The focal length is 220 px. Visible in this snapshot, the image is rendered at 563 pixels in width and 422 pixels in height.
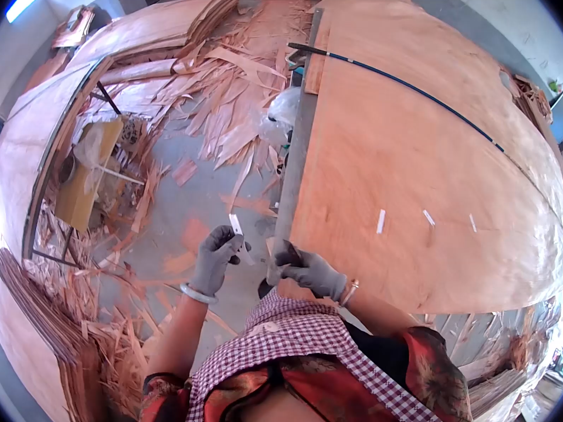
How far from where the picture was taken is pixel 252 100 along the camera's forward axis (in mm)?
1526

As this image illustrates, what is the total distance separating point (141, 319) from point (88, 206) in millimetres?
861

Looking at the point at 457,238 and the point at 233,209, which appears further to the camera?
the point at 233,209

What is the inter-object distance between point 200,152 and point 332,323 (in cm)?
144.4

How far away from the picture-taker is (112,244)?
127.8 cm

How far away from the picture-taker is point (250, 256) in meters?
1.267

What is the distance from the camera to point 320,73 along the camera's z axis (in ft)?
2.044

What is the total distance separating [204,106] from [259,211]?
0.966m

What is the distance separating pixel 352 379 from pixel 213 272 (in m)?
0.267

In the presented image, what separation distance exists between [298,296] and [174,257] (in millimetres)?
1070

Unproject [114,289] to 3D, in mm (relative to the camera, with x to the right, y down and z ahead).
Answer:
(-1257, 587, 1214)

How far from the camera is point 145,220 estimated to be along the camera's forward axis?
1.327 metres

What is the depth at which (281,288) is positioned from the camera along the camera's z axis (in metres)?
0.493

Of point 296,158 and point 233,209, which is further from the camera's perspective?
point 233,209

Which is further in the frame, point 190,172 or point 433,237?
point 190,172

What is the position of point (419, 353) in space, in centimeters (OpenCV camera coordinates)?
(16.1, 16.4, 17.5)

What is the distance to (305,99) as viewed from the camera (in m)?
0.602

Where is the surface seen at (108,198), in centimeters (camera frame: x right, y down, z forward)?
(-96.6, -7.4, 94.1)

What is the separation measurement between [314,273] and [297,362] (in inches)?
7.20

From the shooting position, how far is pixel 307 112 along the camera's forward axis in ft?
1.935

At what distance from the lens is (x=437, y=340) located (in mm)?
234
